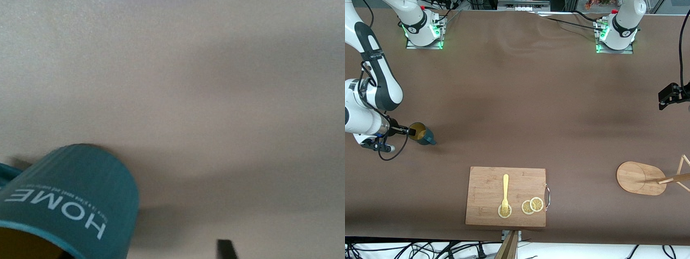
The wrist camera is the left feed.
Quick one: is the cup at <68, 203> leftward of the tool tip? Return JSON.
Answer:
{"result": true}
